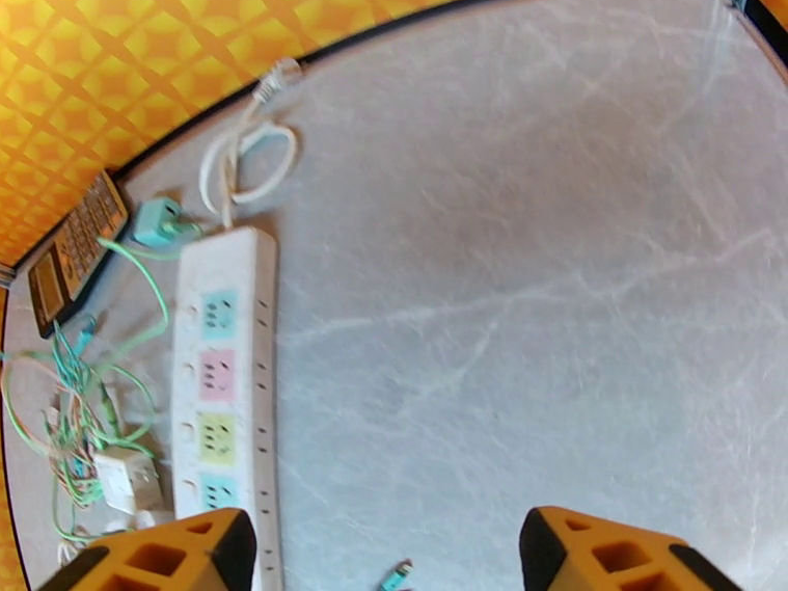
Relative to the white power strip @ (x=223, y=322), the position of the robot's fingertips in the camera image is lower.
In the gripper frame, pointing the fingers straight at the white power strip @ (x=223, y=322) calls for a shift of 112 millimeters left and 59 millimeters down.
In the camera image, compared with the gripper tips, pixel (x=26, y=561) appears lower.
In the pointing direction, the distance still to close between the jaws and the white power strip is 186 millimeters.
